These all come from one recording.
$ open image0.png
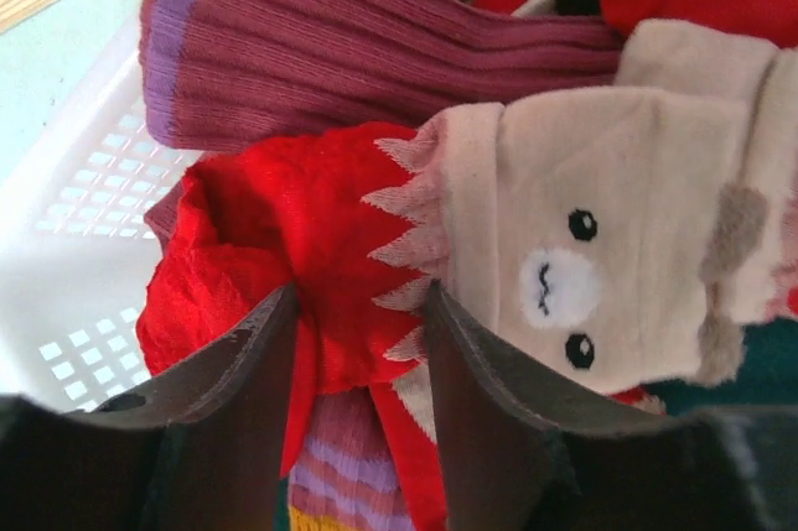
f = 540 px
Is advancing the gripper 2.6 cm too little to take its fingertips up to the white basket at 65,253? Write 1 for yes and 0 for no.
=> 1
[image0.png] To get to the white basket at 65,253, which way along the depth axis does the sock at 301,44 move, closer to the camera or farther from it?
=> Farther
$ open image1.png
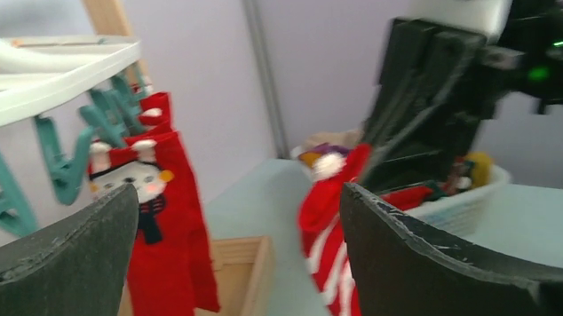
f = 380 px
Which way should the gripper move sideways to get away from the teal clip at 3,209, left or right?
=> Right
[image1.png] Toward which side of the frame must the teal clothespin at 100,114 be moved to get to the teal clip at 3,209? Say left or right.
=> Left
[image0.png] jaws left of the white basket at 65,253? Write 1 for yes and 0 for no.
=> 0
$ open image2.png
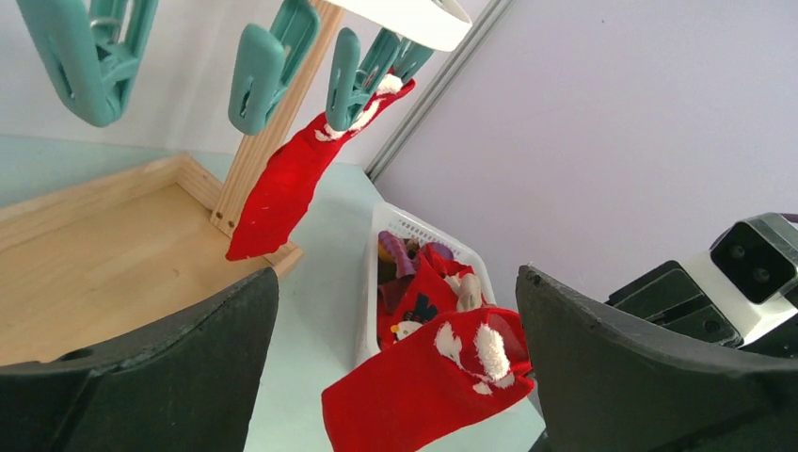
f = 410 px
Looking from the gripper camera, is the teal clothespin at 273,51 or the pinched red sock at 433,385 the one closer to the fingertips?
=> The teal clothespin
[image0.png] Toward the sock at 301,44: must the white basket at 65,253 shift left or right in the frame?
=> Right
